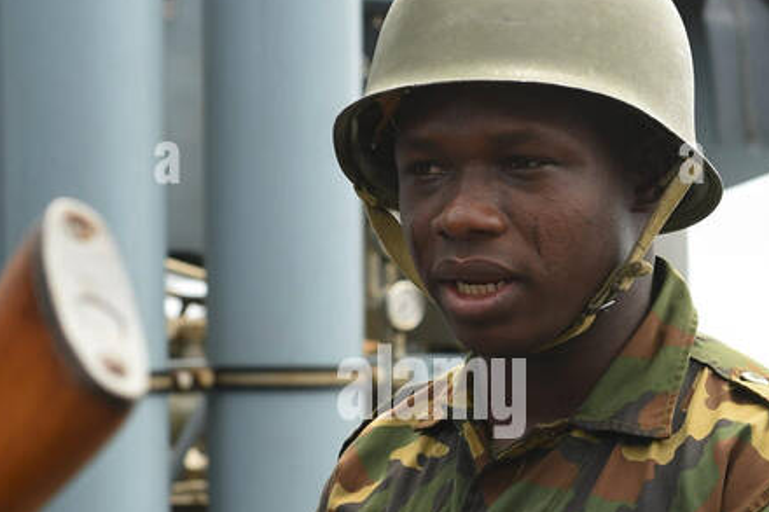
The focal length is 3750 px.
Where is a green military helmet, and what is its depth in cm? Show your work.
Position in the image: (530, 42)
Endpoints: (380, 48), (689, 42)
Apparent size = sqrt((689 - 380)^2 + (48 - 42)^2) = 309 px
Real size: about 22.9 cm
Depth = focal length * real size / apparent size = 3750 * 22.9 / 309 = 277.9 cm
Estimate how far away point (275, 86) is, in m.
4.085
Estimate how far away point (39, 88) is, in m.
4.015
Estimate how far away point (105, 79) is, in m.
4.023
